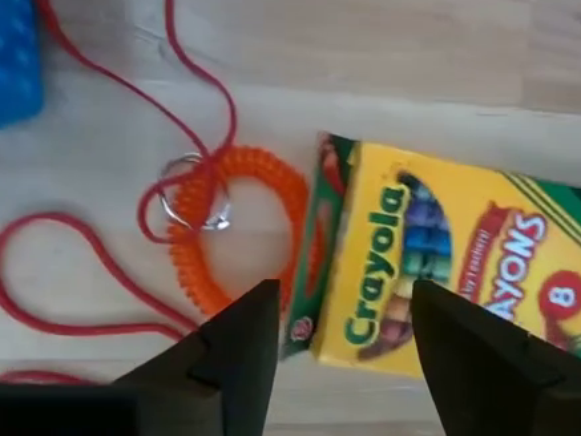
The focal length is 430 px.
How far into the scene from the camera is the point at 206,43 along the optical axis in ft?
0.418

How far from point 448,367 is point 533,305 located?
0.249ft

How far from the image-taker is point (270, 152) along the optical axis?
0.440 feet

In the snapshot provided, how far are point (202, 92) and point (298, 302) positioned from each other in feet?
0.233

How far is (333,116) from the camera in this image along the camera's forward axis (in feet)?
0.440

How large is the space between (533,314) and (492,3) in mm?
101

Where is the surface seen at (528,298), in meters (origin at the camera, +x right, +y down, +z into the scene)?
(0.079, 0.027, 0.139)

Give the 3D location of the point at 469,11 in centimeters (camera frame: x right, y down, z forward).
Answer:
(5.6, -6.5, 13.3)

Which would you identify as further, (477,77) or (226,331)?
(477,77)

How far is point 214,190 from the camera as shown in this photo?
5.28 inches

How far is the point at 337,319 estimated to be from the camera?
133mm

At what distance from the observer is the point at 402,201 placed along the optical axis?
0.422ft

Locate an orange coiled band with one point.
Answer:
(235, 234)

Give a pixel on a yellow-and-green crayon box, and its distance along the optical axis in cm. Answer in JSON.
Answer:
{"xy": [464, 269], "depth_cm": 13.5}

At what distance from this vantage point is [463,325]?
7.7 cm

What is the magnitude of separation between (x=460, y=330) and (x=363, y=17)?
9.7 cm

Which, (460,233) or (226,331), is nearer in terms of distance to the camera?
(226,331)

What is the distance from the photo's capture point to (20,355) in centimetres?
13.6
